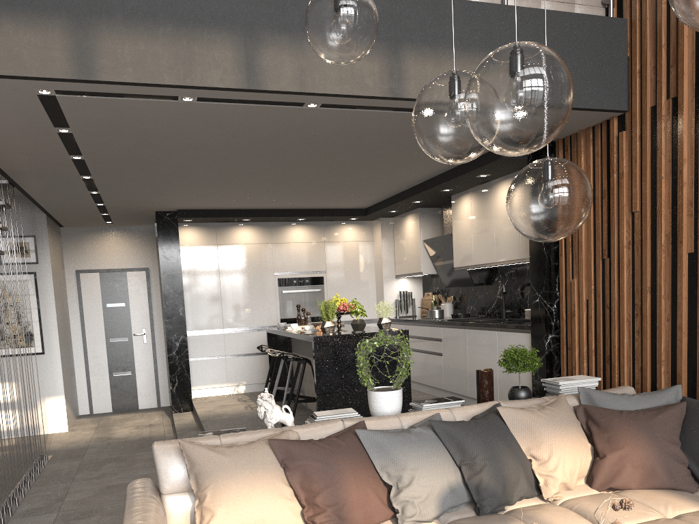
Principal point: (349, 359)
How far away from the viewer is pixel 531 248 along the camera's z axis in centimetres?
505

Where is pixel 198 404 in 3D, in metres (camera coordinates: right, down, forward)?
(-1.89, 0.56, 7.48)

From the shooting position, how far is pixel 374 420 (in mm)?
3259

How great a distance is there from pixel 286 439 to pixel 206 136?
2.43 metres

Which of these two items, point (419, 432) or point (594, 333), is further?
point (594, 333)

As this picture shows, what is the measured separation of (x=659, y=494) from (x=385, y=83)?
2.74 m

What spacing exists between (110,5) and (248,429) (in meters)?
3.74

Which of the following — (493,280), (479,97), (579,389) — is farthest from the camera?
(493,280)

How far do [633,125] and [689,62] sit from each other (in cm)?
49

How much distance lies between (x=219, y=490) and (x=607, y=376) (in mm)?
3160

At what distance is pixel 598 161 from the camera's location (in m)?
4.41

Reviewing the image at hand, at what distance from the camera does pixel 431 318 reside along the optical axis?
719 cm

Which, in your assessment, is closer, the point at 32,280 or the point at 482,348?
the point at 482,348

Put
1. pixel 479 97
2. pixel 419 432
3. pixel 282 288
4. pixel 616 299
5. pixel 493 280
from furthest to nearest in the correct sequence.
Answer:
pixel 282 288, pixel 493 280, pixel 616 299, pixel 419 432, pixel 479 97

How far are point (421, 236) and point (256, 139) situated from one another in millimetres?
3599

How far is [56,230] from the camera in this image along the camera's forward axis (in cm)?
786

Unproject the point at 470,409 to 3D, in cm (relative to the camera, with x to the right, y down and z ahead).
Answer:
(70, 29, 344)

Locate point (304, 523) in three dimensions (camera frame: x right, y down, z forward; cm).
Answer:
(-21, 76, 275)

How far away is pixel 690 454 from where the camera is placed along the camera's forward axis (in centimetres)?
315

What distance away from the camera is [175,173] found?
531 centimetres

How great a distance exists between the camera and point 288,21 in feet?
11.0

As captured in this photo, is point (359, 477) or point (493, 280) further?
point (493, 280)

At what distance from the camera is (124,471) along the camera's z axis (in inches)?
215
